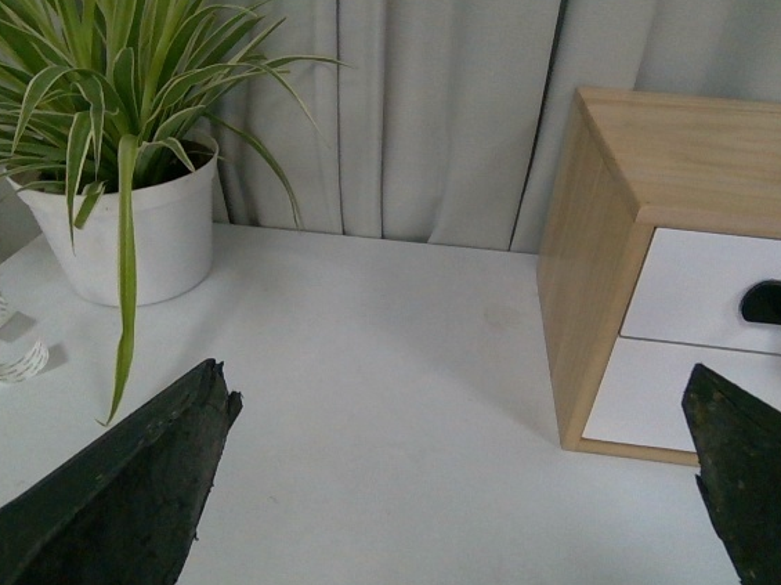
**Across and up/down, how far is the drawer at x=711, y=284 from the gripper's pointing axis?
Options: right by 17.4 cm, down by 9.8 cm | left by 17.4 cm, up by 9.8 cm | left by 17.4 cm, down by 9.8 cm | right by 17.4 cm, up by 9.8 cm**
right by 17.4 cm, down by 9.8 cm

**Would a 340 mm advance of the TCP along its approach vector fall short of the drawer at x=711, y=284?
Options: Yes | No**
No

